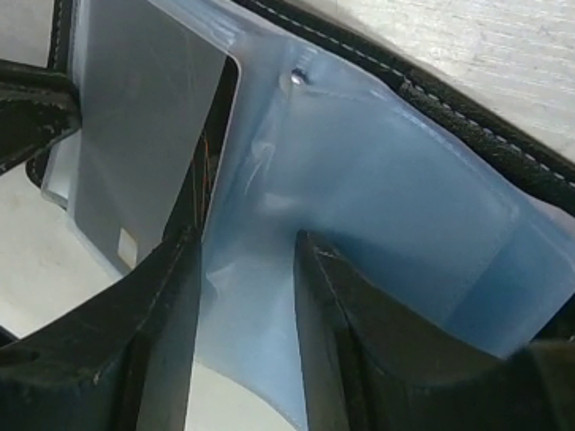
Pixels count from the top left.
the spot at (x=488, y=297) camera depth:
129 mm.
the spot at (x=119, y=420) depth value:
64 mm.
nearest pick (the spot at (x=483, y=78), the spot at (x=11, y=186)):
The spot at (x=483, y=78).
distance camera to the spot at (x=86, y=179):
186 mm.
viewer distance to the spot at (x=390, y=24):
125 mm.
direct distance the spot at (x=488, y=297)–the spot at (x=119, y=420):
87 mm.
